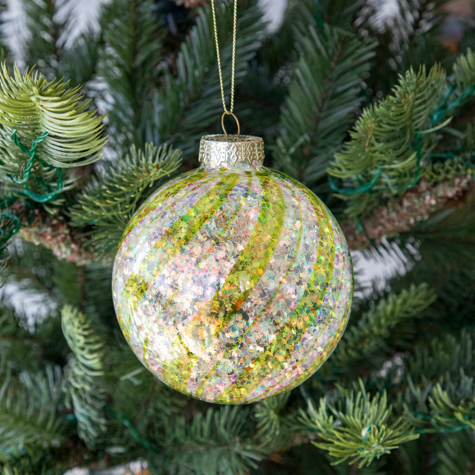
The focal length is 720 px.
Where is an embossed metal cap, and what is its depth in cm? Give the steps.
Location: (231, 151)
Opposite edges: (199, 151), (263, 150)
Size in pixels = √((263 - 199)² + (151 - 150)²) = 64 px
Physical size ≈ 2.1 cm
Distance from the camera = focal length × physical size / size in pixels = 720 × 2.1 / 64 = 23.6 cm
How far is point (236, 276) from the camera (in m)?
0.21
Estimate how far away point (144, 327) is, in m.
0.22
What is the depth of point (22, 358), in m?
0.32
